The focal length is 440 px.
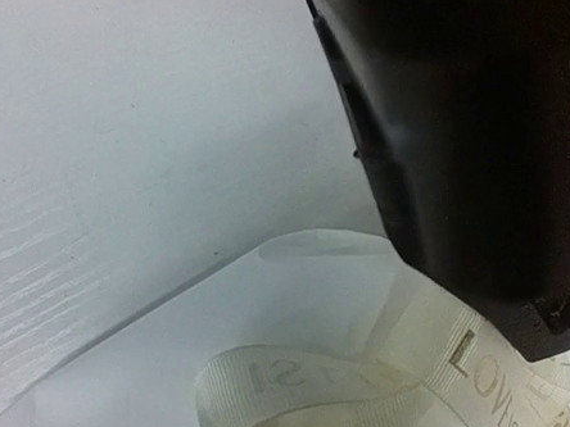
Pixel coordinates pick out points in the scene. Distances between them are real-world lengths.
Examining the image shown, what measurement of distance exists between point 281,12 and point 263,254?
121 mm

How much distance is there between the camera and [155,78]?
18.0 centimetres

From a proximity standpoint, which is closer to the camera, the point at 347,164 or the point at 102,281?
the point at 102,281

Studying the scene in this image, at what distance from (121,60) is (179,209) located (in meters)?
0.07

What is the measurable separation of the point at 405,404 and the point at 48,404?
0.414ft

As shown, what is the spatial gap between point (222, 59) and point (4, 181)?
10.8cm

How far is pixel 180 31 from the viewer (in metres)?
0.19

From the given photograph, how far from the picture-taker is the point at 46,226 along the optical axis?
0.509 ft

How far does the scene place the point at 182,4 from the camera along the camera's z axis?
0.19 m

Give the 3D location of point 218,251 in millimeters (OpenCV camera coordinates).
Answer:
(-26, 15, 171)

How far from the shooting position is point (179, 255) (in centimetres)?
16.7

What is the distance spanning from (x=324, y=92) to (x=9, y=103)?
0.14m

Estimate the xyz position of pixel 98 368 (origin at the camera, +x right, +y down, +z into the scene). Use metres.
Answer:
(-0.068, 0.056, 0.144)

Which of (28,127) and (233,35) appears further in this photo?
(233,35)

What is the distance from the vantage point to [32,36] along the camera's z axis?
0.555 ft

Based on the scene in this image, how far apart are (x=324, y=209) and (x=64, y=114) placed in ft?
0.38

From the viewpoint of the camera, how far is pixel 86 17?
0.583 feet

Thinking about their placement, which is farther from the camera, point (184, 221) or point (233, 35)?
point (233, 35)

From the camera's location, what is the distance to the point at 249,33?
0.644ft

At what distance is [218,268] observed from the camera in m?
0.17

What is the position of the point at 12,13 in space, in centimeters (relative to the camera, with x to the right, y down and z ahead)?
(-12.8, -9.8, 16.9)
